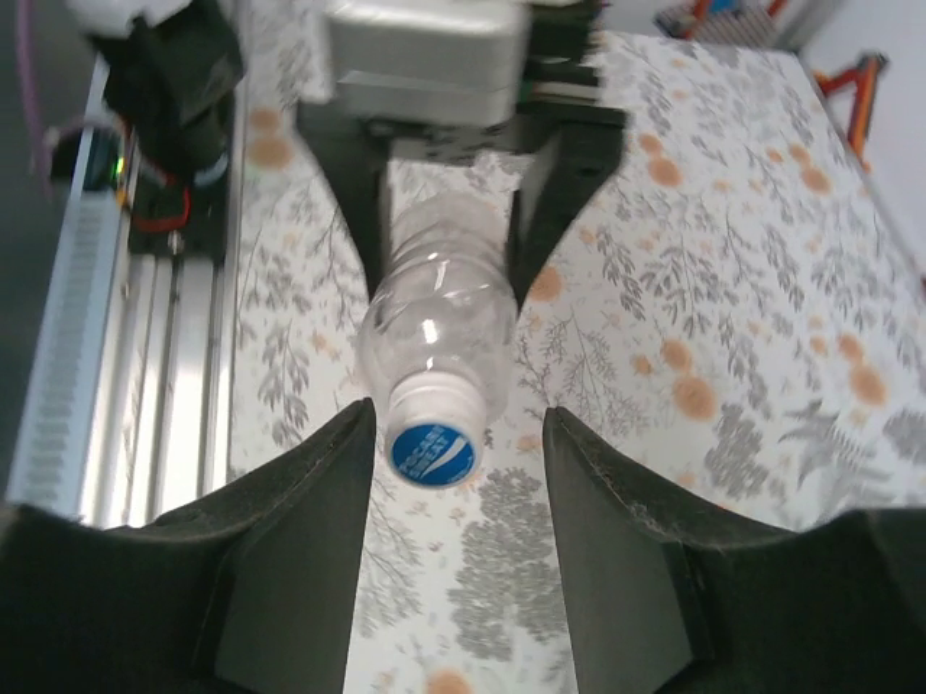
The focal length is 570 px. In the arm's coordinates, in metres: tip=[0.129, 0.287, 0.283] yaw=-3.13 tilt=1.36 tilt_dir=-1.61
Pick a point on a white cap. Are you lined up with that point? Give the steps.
White cap: at (436, 420)
Spot straight below the gripper: (447, 437)
Offset right in the picture ≈ -0.003 m
Offset up in the picture ≈ 0.005 m
Picture right, in the arm's axes = (cos(yaw), sin(yaw)) = (cos(-3.13), sin(-3.13)) = (-1.000, -0.012)
Picture up, in the arm's axes = (-sin(yaw), cos(yaw)) = (0.012, -1.000)
Move = offset right × picture right + offset up × picture up = -0.003 × (-1.000, -0.012) + 0.005 × (0.012, -1.000) = (0.003, -0.005) m
Target = tip + move = (0.129, 0.287) + (0.003, -0.005) = (0.132, 0.282) m
Length of the move = √(0.003² + (-0.005)²) = 0.006 m
Lined up (within 0.02 m)? 0.006 < 0.02, so yes
